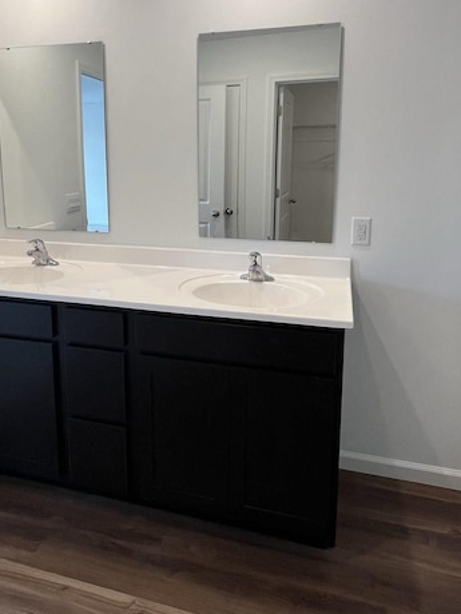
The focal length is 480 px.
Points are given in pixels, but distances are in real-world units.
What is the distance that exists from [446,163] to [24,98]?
196 centimetres

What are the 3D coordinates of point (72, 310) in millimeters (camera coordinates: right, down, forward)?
(-597, -6, 1808)

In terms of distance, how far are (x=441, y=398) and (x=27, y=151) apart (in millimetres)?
2227

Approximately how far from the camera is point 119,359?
1.82 m

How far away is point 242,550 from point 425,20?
6.84 feet

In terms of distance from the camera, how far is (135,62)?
78.3 inches

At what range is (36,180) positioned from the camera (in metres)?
2.30

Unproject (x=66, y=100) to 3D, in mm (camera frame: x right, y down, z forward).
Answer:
(-791, -1000, 2123)

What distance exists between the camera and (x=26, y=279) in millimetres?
2245

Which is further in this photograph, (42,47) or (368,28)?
(42,47)

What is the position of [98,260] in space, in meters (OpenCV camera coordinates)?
(-0.65, -0.25, 2.32)

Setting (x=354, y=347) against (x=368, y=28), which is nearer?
(x=368, y=28)

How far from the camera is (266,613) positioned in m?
1.67

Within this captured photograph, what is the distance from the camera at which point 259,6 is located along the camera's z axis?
5.92ft

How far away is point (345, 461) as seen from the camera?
7.59 feet

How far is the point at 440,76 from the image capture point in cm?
175

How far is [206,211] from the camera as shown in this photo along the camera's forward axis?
2121 millimetres

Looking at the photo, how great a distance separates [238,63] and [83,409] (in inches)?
60.8

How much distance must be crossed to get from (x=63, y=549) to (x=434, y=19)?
240 centimetres

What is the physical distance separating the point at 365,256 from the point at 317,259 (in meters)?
0.20

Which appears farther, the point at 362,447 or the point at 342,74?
the point at 362,447
